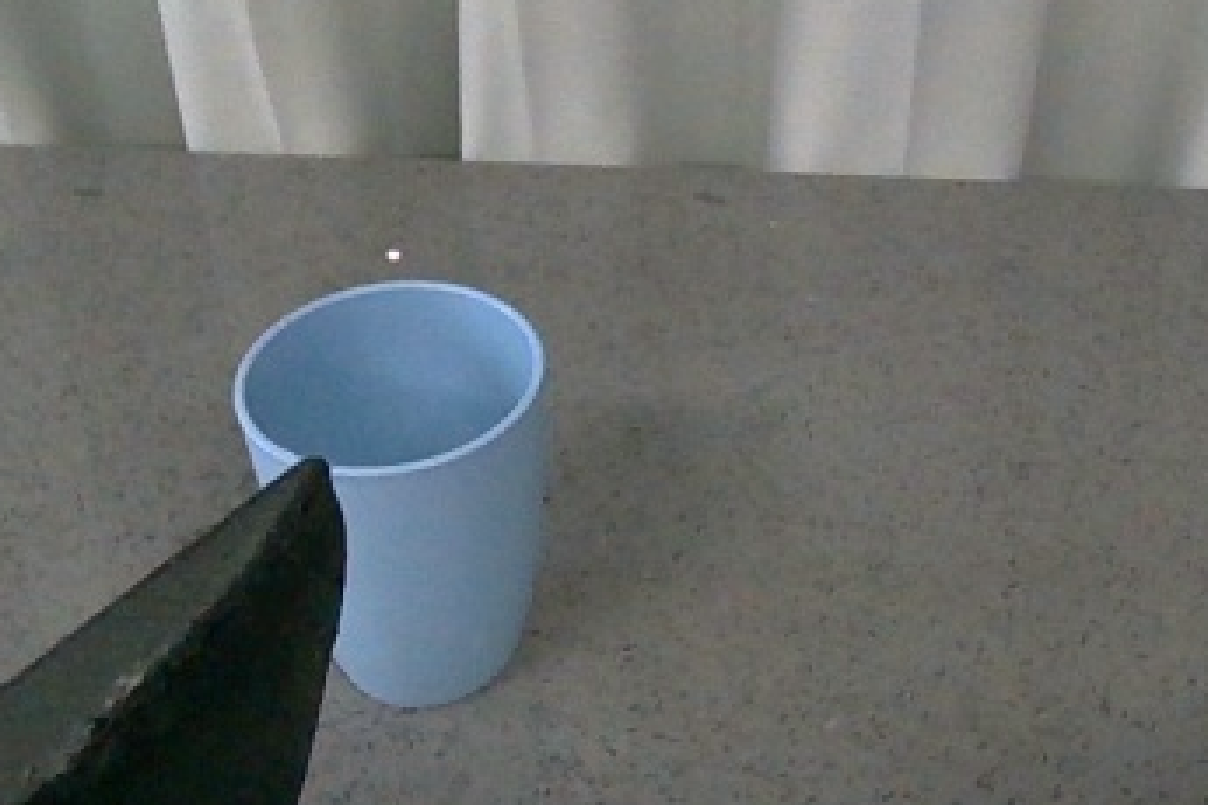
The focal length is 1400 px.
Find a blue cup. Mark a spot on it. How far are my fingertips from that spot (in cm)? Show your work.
Where the fingertips would meet: pixel (905, 513), depth ≈ 10.2 cm
Blue cup: pixel (414, 383), depth ≈ 41.6 cm
Ahead = object depth − fingertip depth = 41.6 − 10.2 = 31.4 cm
Right of the fingertips ≈ -11.8 cm
Down from the fingertips ≈ 2.7 cm
Distance = √(ahead² + right² + down²) = √(31.4² + (-11.8)² + 2.7²) = 33.7 cm
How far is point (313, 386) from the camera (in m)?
0.398
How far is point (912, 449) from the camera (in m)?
0.508
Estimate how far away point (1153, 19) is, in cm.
66.0
